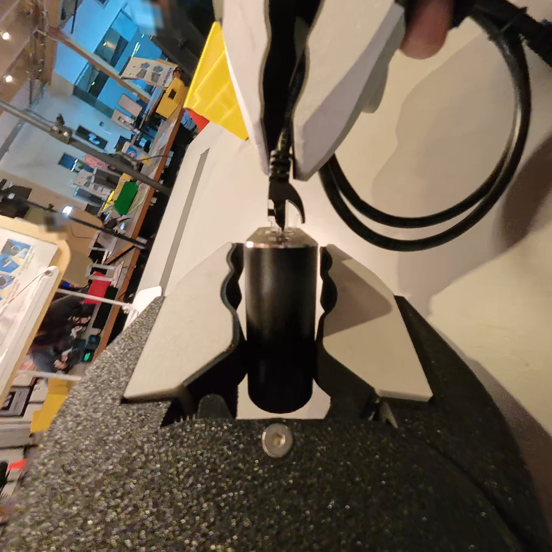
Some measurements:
Question: Camera distance of pixel 233,353?
A. 4.2 centimeters B. 7.2 centimeters
Answer: B

Question: Camera distance of pixel 327,380?
A. 4.8 centimeters B. 7.3 centimeters C. 3.1 centimeters D. 2.0 centimeters
Answer: B

Question: Camera distance of pixel 205,12?
A. 159.1 centimeters B. 49.6 centimeters C. 88.8 centimeters
Answer: A

Question: Camera distance of pixel 283,231?
A. 5.5 centimeters B. 15.7 centimeters C. 9.3 centimeters D. 26.6 centimeters
Answer: C

Question: Camera distance of pixel 519,323?
A. 3.0 centimeters B. 11.5 centimeters C. 5.9 centimeters D. 22.6 centimeters
Answer: B

Question: Camera distance of pixel 533,288?
A. 5.4 centimeters B. 11.5 centimeters
Answer: B

Question: What is the depth value of pixel 453,141?
A. 16.4 centimeters B. 9.0 centimeters C. 4.9 centimeters
Answer: A

Question: Can you measure pixel 205,12 to pixel 233,353?
A. 234.8 centimeters B. 460.7 centimeters
Answer: A

